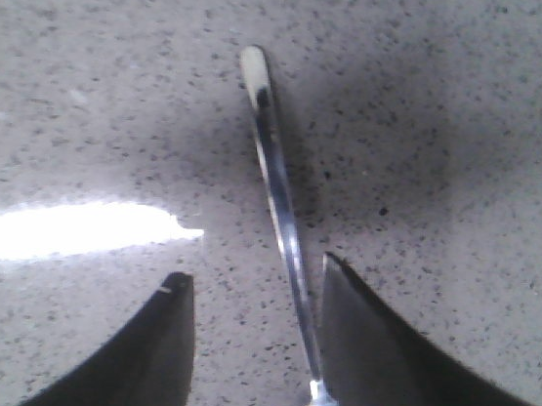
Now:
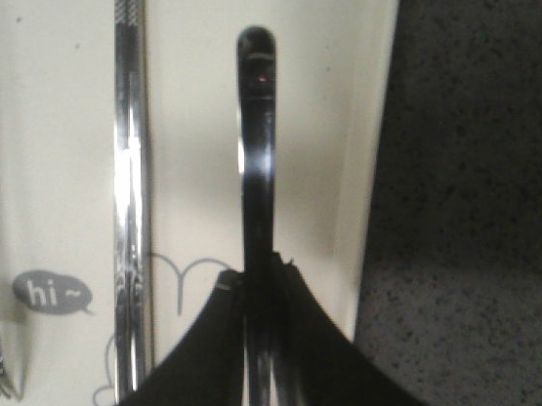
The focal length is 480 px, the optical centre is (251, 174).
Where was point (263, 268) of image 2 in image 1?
moved
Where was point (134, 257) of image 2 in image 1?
out of view
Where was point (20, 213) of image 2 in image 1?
out of view
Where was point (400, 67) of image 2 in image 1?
out of view
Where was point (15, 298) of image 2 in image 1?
out of view
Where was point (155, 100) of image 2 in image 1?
out of view
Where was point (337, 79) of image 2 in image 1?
out of view
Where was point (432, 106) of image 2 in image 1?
out of view
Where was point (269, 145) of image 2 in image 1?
moved
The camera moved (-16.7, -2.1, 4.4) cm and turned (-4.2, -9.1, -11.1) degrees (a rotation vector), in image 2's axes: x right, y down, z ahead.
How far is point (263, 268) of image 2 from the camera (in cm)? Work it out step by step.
Match in image 1: it moved, so can't triangulate
Estimated depth: about 10.0 cm
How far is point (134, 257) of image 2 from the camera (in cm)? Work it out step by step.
Match in image 1: out of view, so can't triangulate
Estimated depth: about 17.7 cm
